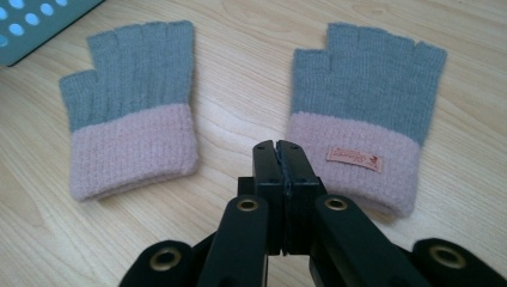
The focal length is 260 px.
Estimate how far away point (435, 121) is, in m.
0.186
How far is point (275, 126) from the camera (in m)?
0.190
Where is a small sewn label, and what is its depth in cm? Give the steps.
Location: (350, 157)
Edge pixels: (328, 152), (381, 164)
Apparent span = sqrt((381 - 328)^2 + (164 - 152)^2) = 54 px
True span: about 3.1 cm
Depth = focal length * true span / apparent span = 260 * 3.1 / 54 = 14.9 cm
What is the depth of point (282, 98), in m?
0.201
